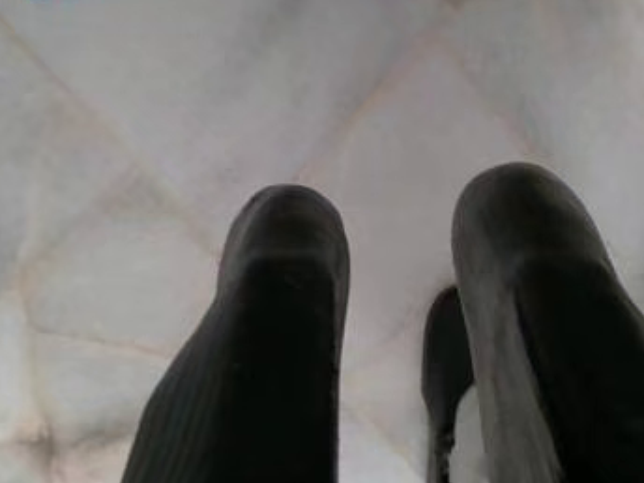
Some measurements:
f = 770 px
- Distance of the point at (49, 313) relative to the point at (515, 83)?
a: 43.9 centimeters b: 95.4 centimeters
- a
- Depth reading at the point at (113, 386)?
a: 253.1 centimeters b: 130.3 centimeters c: 67.1 centimeters d: 34.5 centimeters
- c
- What's the z-distance of the point at (49, 313) from the camera?
a: 66.9 centimeters b: 30.9 centimeters c: 145.2 centimeters d: 314.9 centimeters
- a
- I want to know how far the point at (382, 309) is from the camera.
a: 105.8 centimeters b: 40.8 centimeters c: 65.7 centimeters d: 25.3 centimeters
- c
